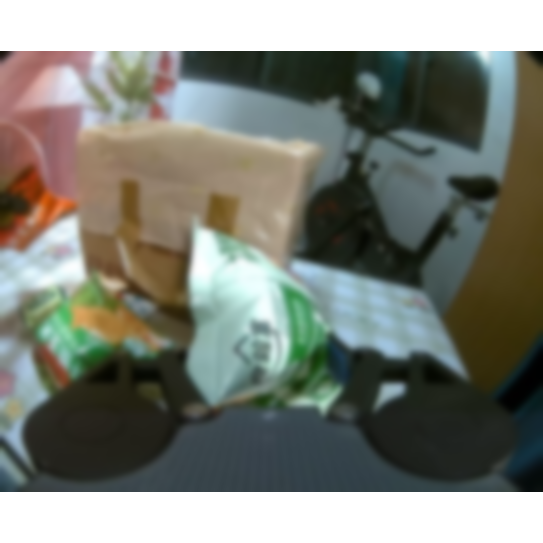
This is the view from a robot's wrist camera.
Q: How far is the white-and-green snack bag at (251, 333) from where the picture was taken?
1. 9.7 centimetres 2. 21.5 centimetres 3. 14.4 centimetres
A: 1.
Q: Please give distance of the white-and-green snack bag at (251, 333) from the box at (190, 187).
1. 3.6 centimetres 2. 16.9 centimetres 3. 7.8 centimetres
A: 2.
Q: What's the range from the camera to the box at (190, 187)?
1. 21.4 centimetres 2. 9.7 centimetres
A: 1.
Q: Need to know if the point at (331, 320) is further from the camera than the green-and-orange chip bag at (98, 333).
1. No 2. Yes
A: 2.
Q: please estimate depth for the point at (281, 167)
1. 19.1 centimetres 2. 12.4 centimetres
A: 1.
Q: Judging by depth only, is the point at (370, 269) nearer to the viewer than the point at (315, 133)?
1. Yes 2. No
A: 1.
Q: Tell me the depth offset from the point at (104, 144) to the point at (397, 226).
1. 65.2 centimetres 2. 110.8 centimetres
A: 2.
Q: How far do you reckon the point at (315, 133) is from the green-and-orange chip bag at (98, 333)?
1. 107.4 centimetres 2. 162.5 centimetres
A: 2.
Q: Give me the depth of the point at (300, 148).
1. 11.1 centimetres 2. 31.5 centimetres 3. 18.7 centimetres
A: 3.
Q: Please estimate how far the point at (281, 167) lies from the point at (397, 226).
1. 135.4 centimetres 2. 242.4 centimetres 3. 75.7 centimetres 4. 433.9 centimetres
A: 1.
